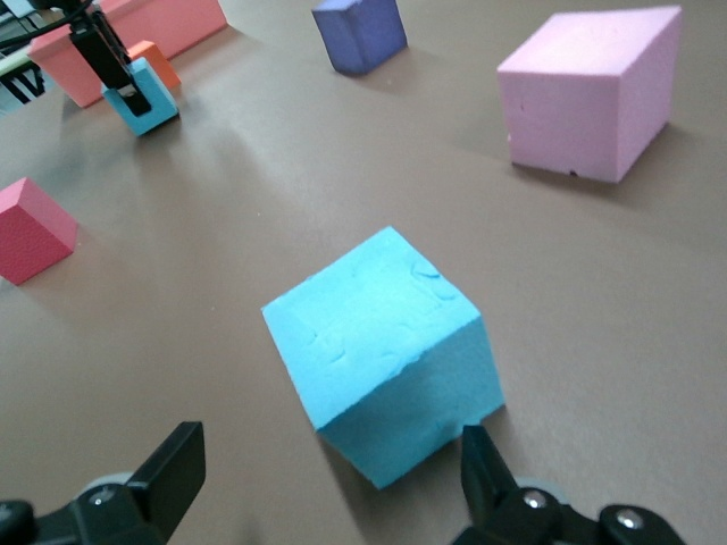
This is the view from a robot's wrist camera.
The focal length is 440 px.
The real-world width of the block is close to 6.2cm.
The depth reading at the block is 13.9cm.
